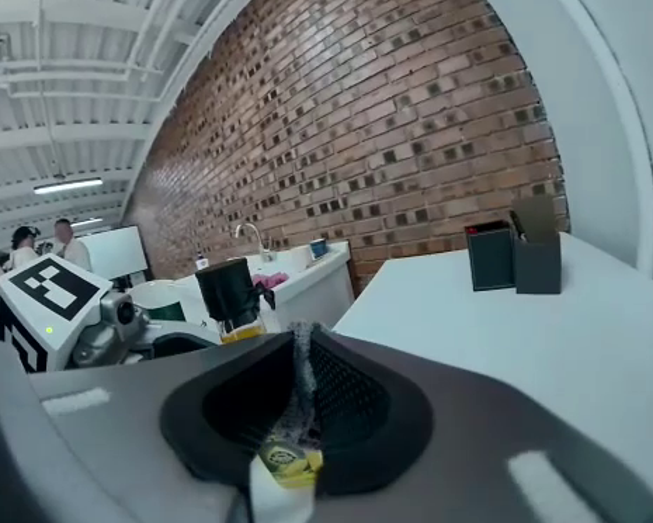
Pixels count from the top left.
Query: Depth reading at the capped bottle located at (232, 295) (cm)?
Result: ~11.4 centimetres
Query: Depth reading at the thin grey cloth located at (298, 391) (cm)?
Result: ~10.3 centimetres
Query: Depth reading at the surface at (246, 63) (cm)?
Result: ~84.3 centimetres
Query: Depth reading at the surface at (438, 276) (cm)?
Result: ~50.8 centimetres
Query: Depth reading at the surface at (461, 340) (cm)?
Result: ~28.1 centimetres
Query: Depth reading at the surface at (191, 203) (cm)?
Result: ~156.9 centimetres
